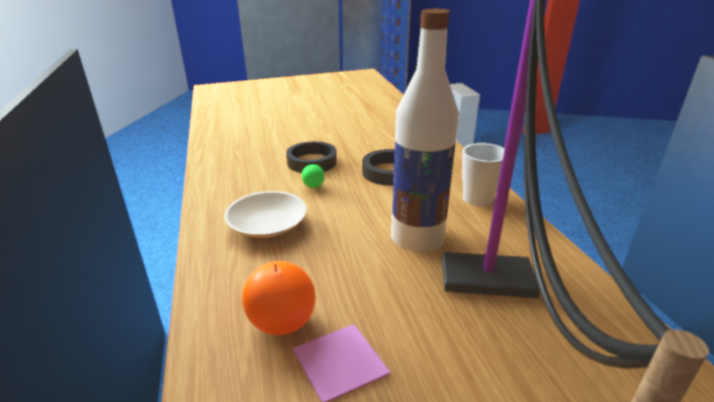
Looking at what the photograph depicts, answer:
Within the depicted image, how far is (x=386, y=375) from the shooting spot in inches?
18.39

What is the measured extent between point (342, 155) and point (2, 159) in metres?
0.587

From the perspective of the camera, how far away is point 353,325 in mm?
522

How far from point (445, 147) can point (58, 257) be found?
800 millimetres

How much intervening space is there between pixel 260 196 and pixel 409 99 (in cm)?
30.1

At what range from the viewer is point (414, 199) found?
609mm

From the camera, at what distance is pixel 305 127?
1.051 meters

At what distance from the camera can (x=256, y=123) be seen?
1.077 metres

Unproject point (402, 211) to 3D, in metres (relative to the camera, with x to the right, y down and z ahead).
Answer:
(0.059, 0.013, 0.628)

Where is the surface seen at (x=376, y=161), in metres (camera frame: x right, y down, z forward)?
(0.035, -0.073, 0.876)

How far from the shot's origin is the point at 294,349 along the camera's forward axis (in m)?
0.491

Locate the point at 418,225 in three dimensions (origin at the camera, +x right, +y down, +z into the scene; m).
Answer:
(0.080, 0.032, 0.626)

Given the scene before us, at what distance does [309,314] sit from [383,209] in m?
0.285

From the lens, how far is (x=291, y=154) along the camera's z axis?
86.9cm

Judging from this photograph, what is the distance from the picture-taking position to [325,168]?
2.810 feet

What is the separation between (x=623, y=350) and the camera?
0.231 metres
